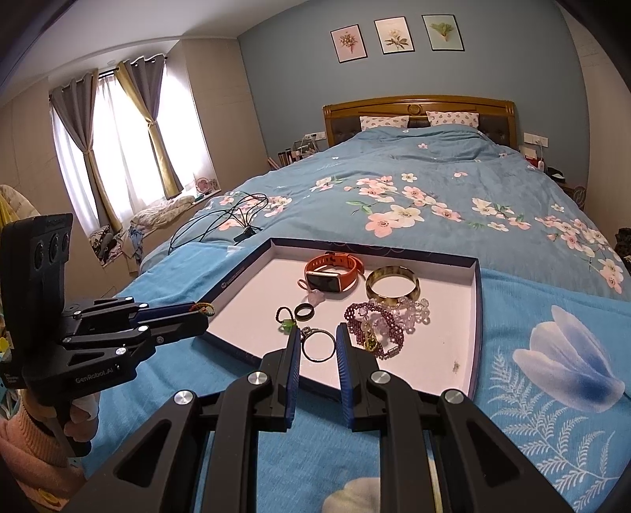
**What distance separates the wooden headboard located at (x=417, y=106) from the camera? No need to be exact.**
about 1.56 m

**Which is the closer of the two, the spot at pixel (x=260, y=457) or the spot at pixel (x=359, y=75)?**
the spot at pixel (x=260, y=457)

**Range to the spot at pixel (x=312, y=146)? No need to be exact.**
about 2.35 m

**camera-to-spot at pixel (x=280, y=93) minus camera-to-spot at pixel (x=415, y=195)? No need to be exact.**
about 1.46 m

